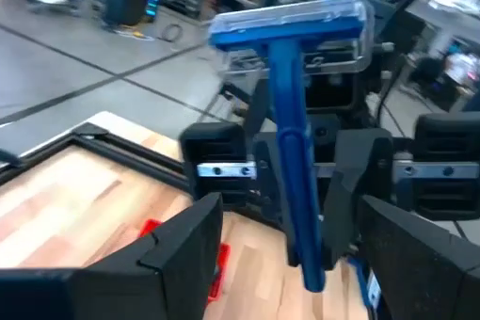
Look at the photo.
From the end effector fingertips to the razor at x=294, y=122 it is 31 mm.
